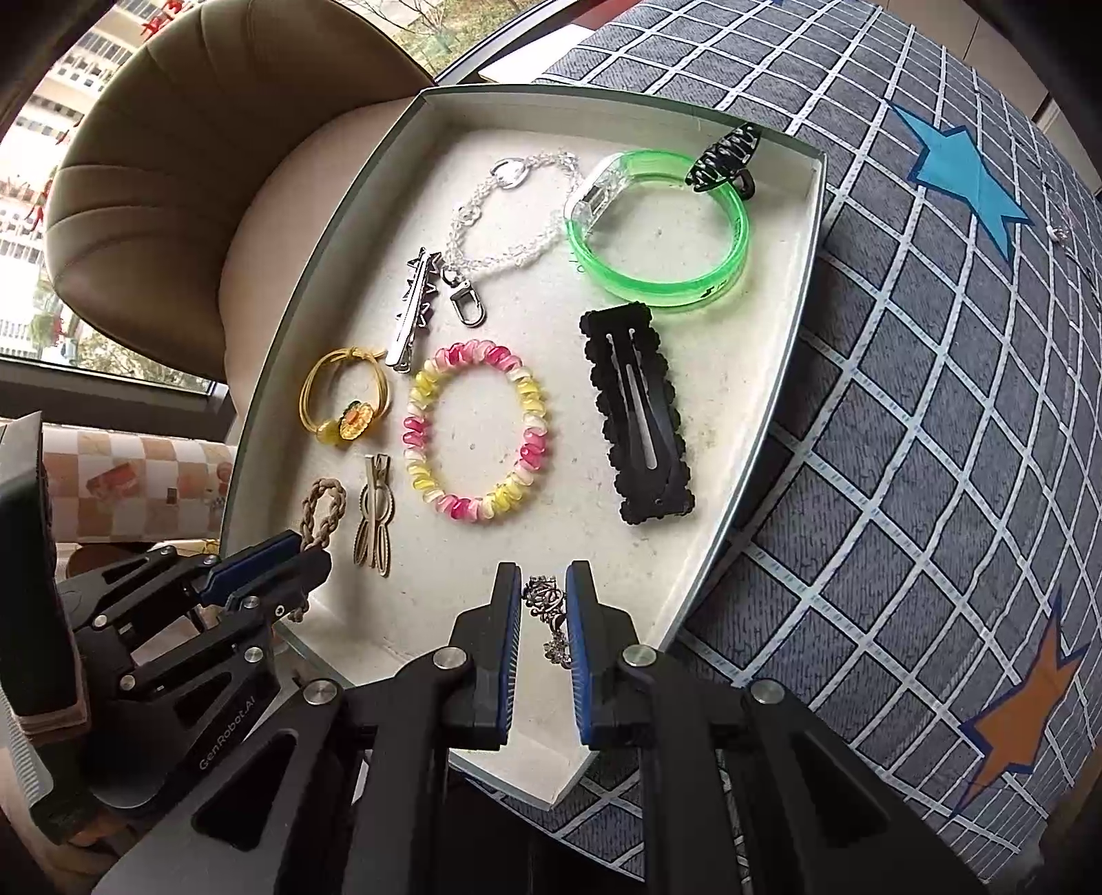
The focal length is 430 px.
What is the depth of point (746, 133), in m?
0.12
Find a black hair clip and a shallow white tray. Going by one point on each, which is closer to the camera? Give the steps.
Black hair clip: at (621, 349), depth ~ 15.1 cm
Shallow white tray: at (365, 626), depth ~ 19.0 cm
Depths: 15.1 < 19.0
Closer to the camera: black hair clip
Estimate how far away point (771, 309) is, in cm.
14.4
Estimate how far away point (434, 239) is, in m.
0.19
